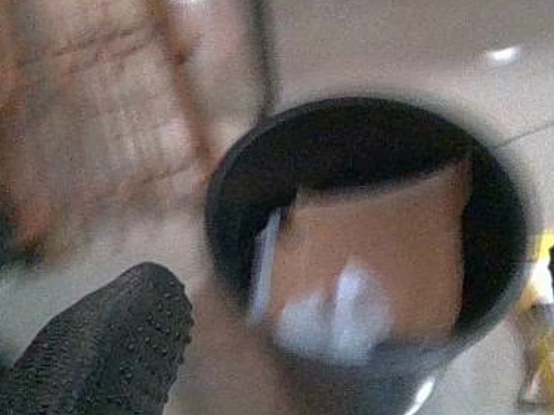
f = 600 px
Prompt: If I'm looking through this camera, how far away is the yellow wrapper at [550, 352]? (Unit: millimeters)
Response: 576

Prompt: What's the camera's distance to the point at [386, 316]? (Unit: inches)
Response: 19.8

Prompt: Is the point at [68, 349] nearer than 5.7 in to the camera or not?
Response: yes

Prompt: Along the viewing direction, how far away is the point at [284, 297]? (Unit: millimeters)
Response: 513

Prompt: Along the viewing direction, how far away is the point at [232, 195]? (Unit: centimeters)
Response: 47.6

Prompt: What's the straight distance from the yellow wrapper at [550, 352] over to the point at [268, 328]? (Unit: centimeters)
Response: 33.1

